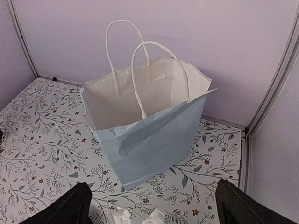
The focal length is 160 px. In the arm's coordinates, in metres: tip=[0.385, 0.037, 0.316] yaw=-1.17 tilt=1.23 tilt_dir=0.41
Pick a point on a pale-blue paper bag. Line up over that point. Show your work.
Pale-blue paper bag: pixel (149, 126)
Where the gripper would land: (153, 211)
Gap right in the image: about -0.003 m
Gap up in the image: about 0.111 m
Image right, in the arm's axes = (cos(yaw), sin(yaw)) = (cos(-1.17), sin(-1.17)) = (0.390, -0.921)
Image up, in the arm's axes = (-sin(yaw), cos(yaw)) = (0.921, 0.390)
Move = gap right * image right + gap up * image up = -0.003 * (0.390, -0.921) + 0.111 * (0.921, 0.390) = (0.101, 0.046) m
Goal = tip + move = (0.385, 0.037) + (0.101, 0.046) = (0.486, 0.083) m
Distance to move = sqrt(0.101^2 + 0.046^2) = 0.111 m
Lined up before the move (within 0.02 m)? 0.111 >= 0.02, so no
